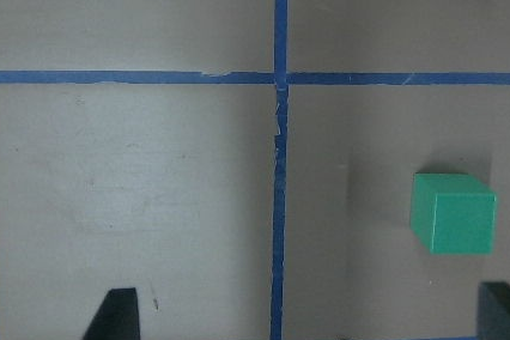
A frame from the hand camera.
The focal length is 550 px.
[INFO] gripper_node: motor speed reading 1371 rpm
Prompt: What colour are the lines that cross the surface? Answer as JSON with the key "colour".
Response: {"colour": "blue"}

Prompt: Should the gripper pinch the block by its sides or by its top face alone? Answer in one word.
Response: Sides

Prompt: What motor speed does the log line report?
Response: 1371 rpm

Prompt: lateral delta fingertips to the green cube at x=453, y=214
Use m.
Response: right 0.134 m

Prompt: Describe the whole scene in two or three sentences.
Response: A single block rests on a scuffed, pale grey surface marked with crossing lines that look like tape. The block is on the right side of the view. Dark gripper fingertips show at the bottom left and bottom right edges.

